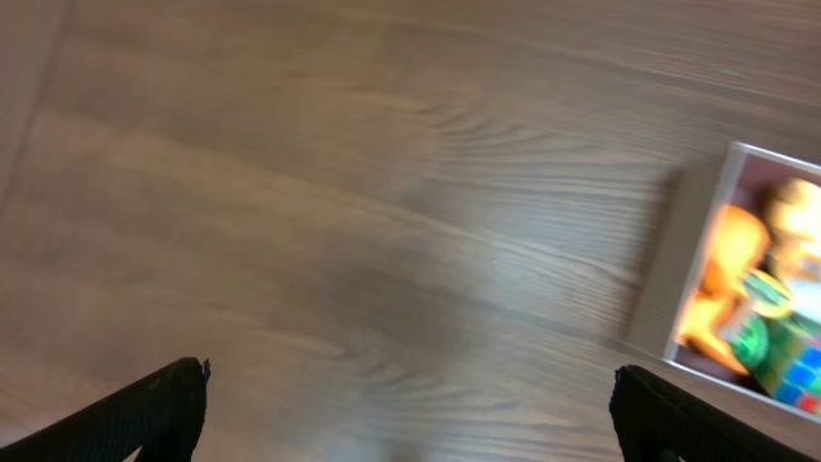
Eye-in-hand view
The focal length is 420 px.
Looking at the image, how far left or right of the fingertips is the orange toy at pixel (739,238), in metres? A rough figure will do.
0.29 m right
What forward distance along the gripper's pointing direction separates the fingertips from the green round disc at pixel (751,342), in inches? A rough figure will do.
~8 in
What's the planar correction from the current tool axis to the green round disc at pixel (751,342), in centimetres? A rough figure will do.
30 cm right, 17 cm down
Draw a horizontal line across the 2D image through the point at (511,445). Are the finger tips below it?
no
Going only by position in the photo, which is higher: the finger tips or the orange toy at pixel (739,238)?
the orange toy at pixel (739,238)
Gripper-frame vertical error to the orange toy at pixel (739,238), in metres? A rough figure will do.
0.09 m down
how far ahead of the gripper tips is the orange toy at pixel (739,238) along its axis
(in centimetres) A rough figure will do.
~25 cm
